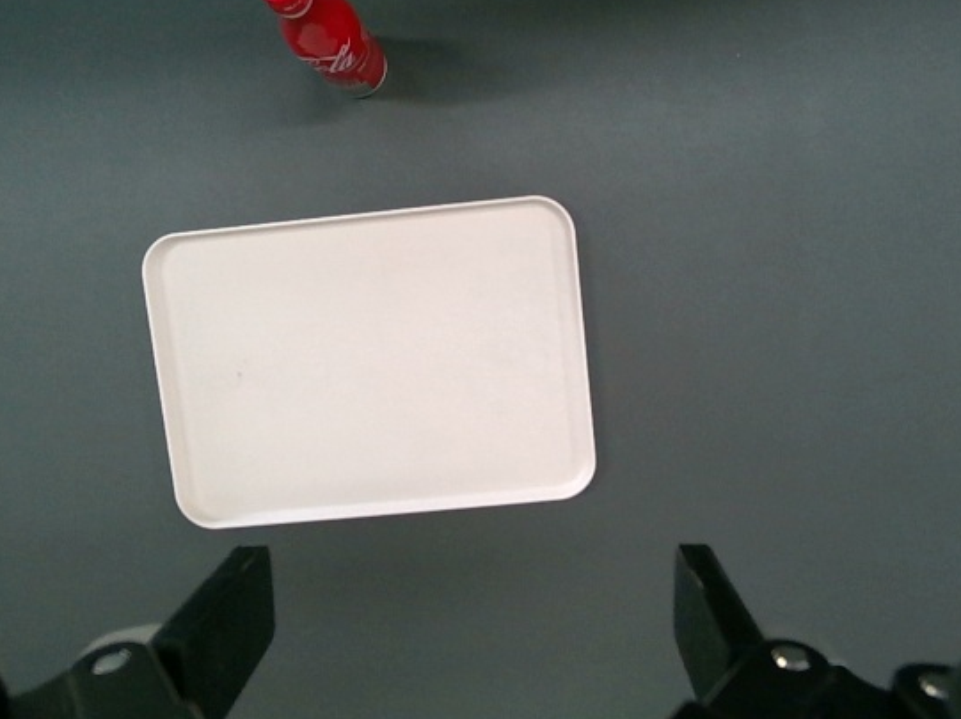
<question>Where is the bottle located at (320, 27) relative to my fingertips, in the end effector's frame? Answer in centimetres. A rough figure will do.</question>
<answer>Left 12 centimetres, up 21 centimetres, forward 32 centimetres.</answer>
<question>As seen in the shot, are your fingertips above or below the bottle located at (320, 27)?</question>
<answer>Below.</answer>
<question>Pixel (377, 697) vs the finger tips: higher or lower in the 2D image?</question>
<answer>Lower.</answer>
